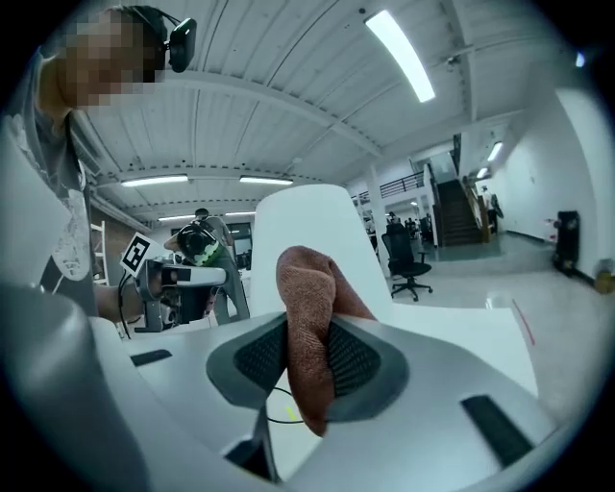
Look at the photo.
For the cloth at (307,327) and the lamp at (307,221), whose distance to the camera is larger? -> The lamp.
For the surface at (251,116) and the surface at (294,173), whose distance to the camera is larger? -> The surface at (294,173).
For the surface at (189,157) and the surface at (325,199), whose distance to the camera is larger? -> The surface at (189,157).
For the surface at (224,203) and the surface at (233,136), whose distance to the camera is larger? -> The surface at (224,203).
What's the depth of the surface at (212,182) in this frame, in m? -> 3.1m.
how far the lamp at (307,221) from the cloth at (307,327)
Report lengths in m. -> 0.1m.
